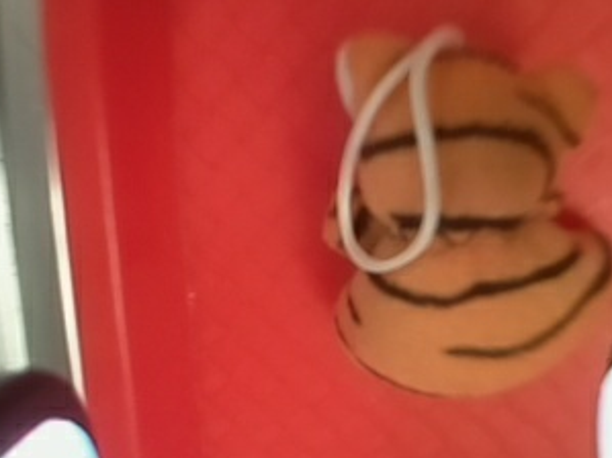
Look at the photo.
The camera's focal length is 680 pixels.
- the small orange tiger @ x=461, y=238 or point x=39, y=230 in front: the small orange tiger @ x=461, y=238
- point x=99, y=152 depth (from camera): 12 cm
- point x=148, y=113 vs point x=522, y=354 depth delta: 3 cm
- camera range to point x=226, y=377: 15 cm
- depth to point x=301, y=393: 14 cm
- point x=504, y=326 camera range: 9 cm
- range point x=39, y=230 to the small orange tiger @ x=461, y=238: 9 cm
